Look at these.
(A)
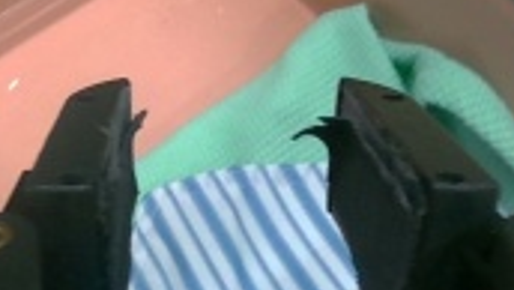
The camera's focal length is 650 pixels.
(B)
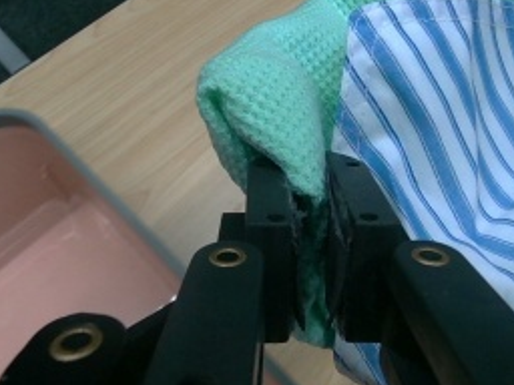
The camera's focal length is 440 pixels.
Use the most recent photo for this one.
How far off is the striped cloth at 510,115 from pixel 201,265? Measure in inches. about 3.4 inches
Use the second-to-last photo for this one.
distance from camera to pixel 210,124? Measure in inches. about 9.2 inches
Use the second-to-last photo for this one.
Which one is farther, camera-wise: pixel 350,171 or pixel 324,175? pixel 324,175
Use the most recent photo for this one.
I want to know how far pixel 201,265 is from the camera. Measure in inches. about 2.8 inches
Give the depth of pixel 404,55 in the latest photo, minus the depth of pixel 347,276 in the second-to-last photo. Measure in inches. -3.9 inches
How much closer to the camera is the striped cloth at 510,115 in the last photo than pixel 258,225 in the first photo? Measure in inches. 4.2 inches
